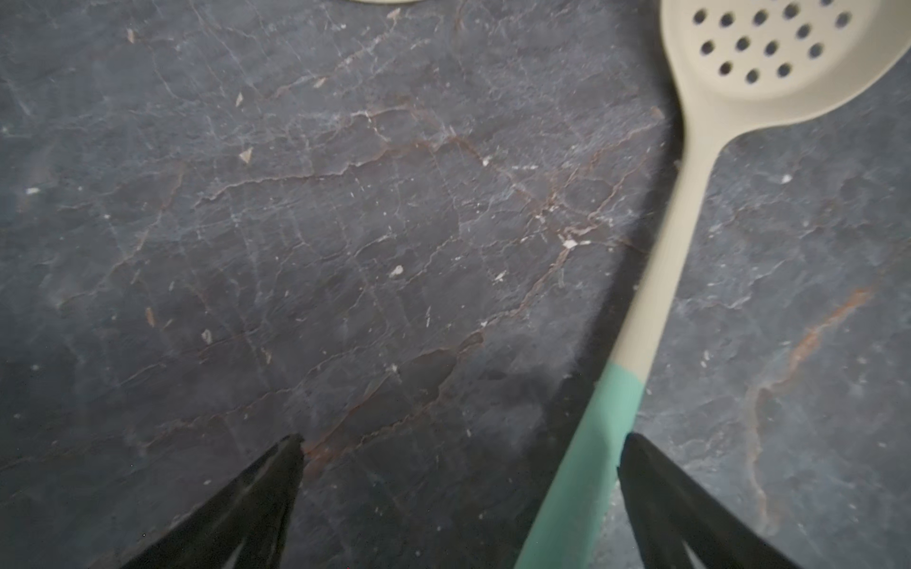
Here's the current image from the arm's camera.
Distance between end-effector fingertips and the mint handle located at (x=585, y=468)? 3.8 centimetres
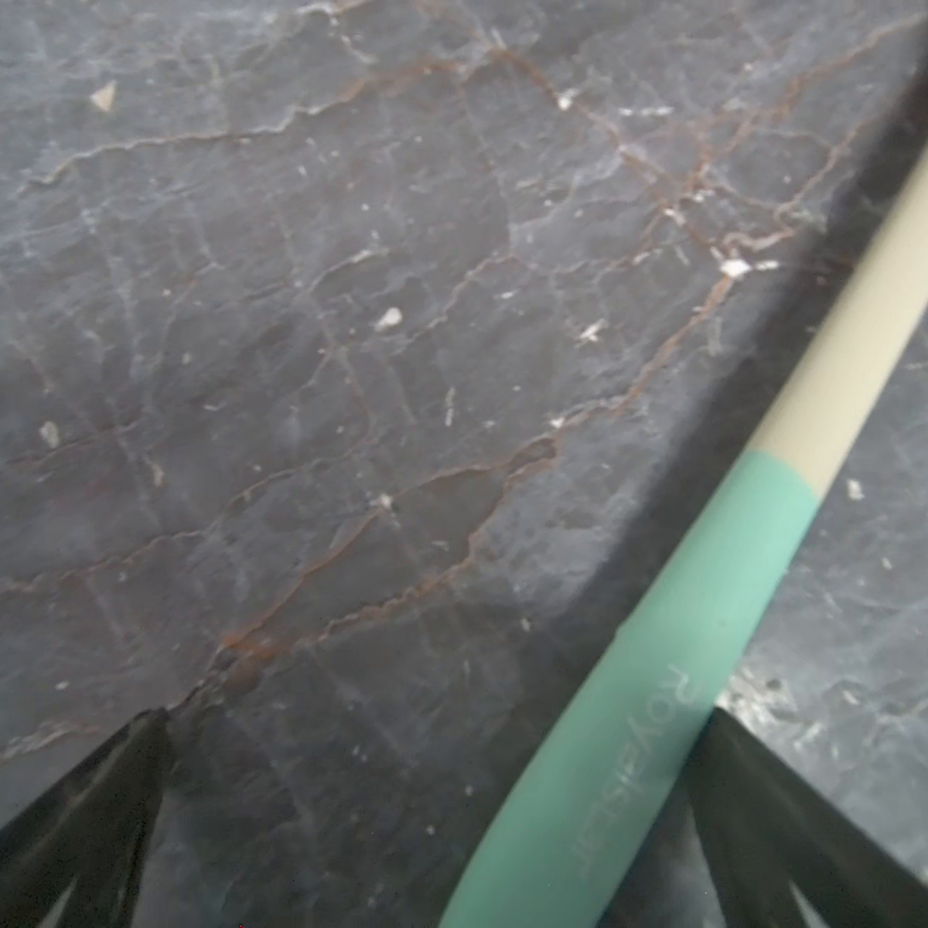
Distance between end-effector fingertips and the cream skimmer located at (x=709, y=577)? 5.8 centimetres
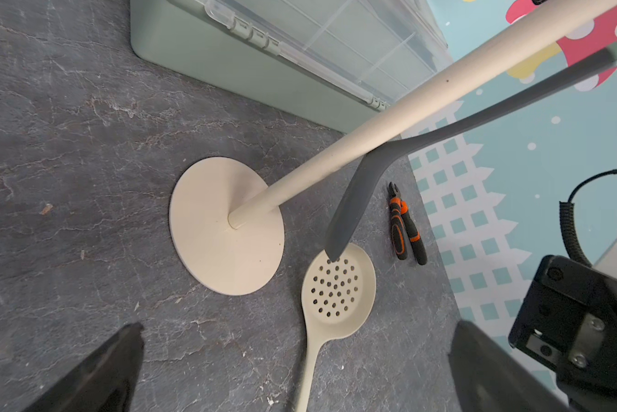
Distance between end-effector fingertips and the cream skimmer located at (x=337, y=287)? 29.4 centimetres
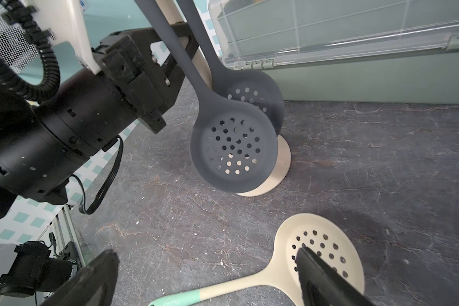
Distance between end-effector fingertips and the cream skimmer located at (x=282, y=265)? 19.9 centimetres
